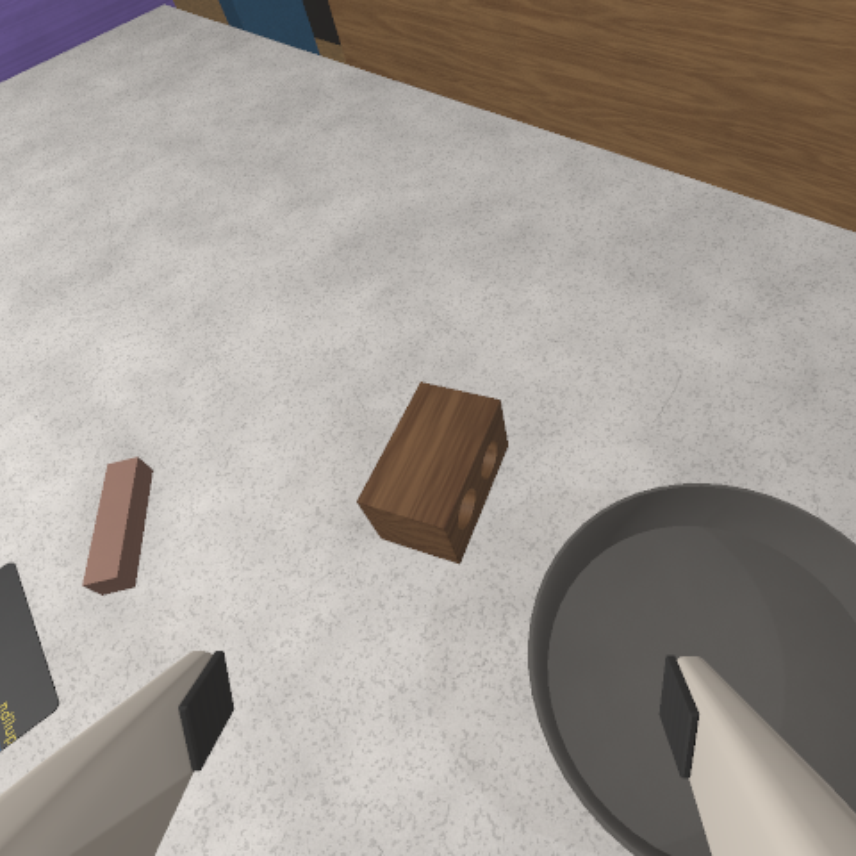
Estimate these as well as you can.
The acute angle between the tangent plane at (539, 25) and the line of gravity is 0 degrees.
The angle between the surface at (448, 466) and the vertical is 90 degrees.
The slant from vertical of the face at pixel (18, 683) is 90 degrees.
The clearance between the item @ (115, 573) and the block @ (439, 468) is 115 mm.
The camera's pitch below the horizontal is 53 degrees.
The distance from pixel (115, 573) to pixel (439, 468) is 154 mm.
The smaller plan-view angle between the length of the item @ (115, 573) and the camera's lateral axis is 81 degrees.
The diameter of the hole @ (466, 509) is 18 mm.
